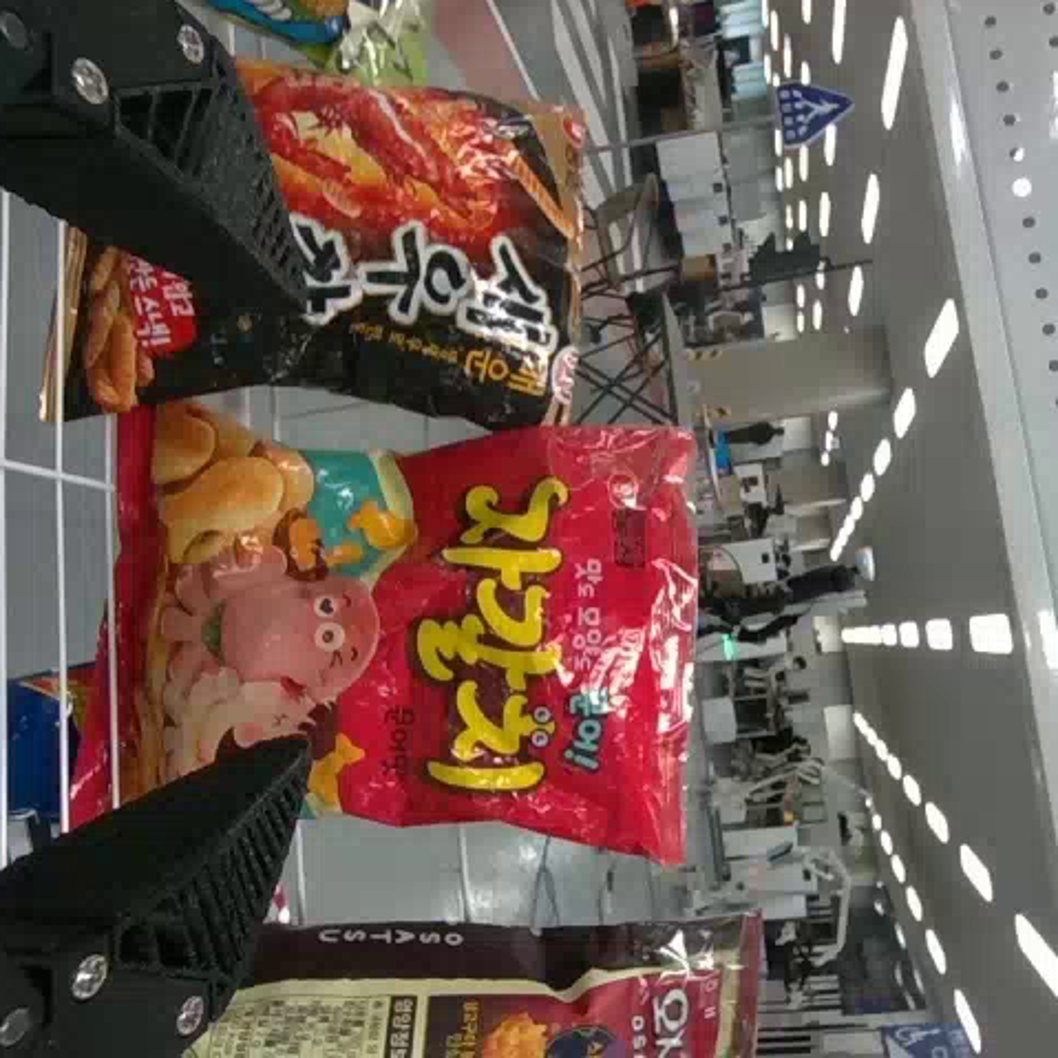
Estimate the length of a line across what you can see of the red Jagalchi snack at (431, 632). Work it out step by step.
Actual span ≈ 22.1 cm
Opposite edges: (119, 617), (690, 646)
Apparent span = √((690 − 119)² + (646 − 617)²) = 572 px
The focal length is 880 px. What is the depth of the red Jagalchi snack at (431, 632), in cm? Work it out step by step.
Distance from the camera = focal length × actual span / apparent span = 880 × 22.1 / 572 = 34.0 cm
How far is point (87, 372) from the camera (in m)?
0.31
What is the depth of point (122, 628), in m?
0.33
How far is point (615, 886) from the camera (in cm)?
430.7
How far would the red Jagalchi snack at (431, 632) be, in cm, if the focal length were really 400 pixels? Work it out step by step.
Distance from the camera = focal length × actual span / apparent span = 400 × 22.1 / 572 = 15.5 cm
